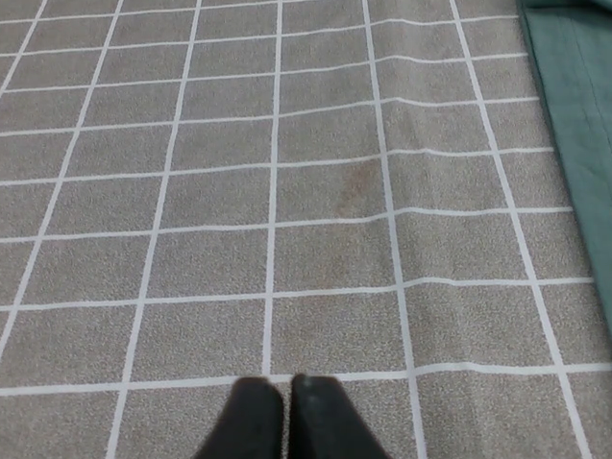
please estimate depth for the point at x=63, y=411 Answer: 278 mm
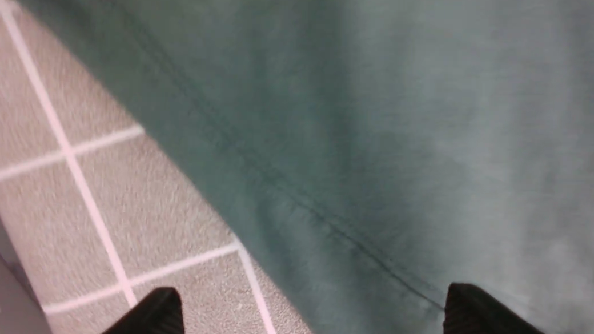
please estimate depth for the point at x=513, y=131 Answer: 180 mm
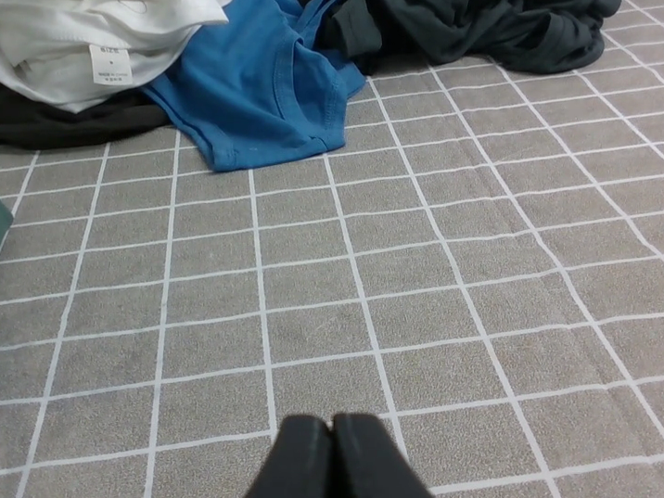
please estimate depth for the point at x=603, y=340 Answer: 362 mm
